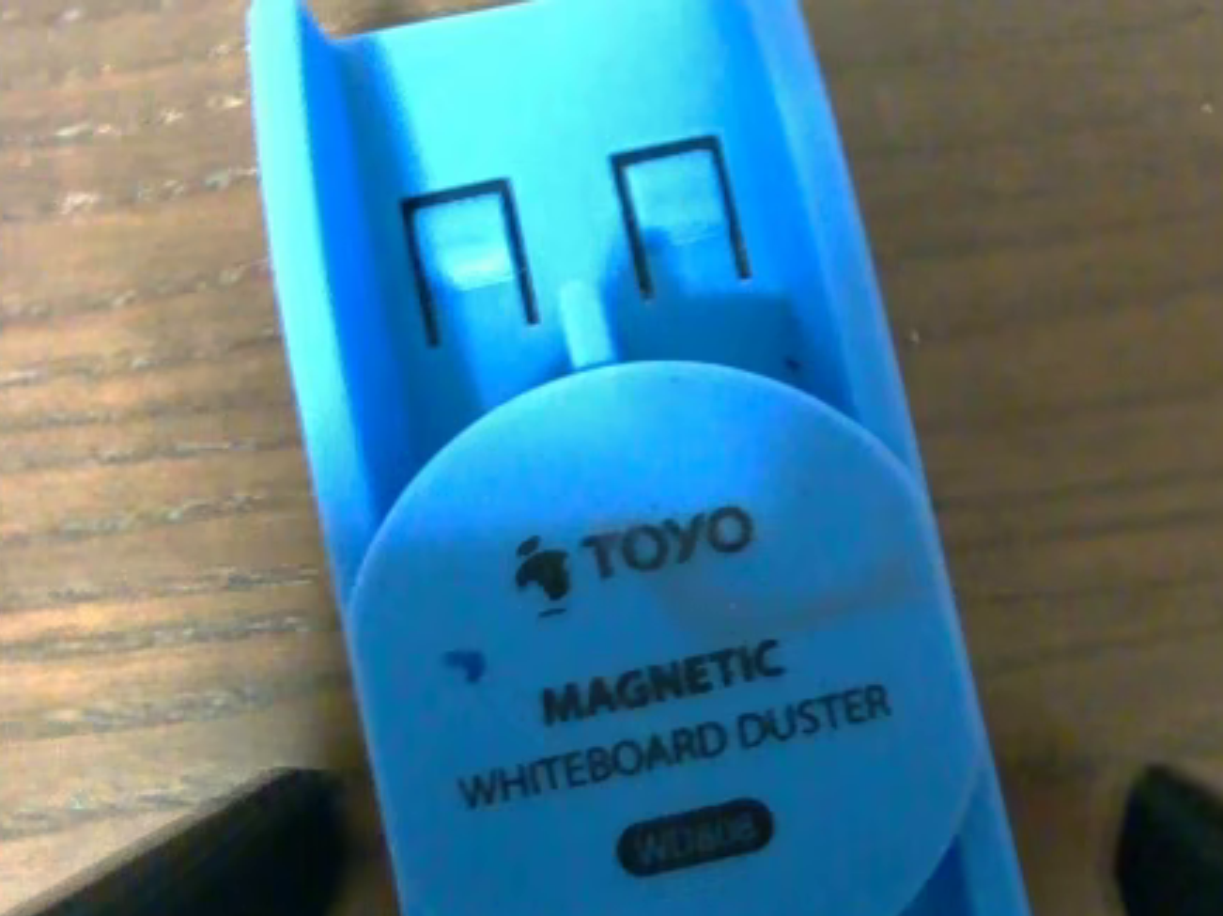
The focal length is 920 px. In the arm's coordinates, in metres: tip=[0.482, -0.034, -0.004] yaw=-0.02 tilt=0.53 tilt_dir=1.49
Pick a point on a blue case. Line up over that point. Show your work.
Blue case: at (697, 815)
Spot straight below the gripper: (714, 839)
Gap right in the picture ≈ -0.002 m
Gap up in the picture ≈ 0.007 m
Picture right, in the arm's axes = (cos(yaw), sin(yaw)) = (cos(-0.02), sin(-0.02)) = (1.000, -0.020)
Picture up, in the arm's axes = (-sin(yaw), cos(yaw)) = (0.020, 1.000)
Move = gap right × picture right + gap up × picture up = -0.002 × (1.000, -0.020) + 0.007 × (0.020, 1.000) = (-0.002, 0.007) m
Goal = tip + move = (0.482, -0.034) + (-0.002, 0.007) = (0.480, -0.027) m
Distance to move = √((-0.002)² + 0.007²) = 0.007 m
Lined up to begin with (within 0.02 m)? 0.007 < 0.02, so yes
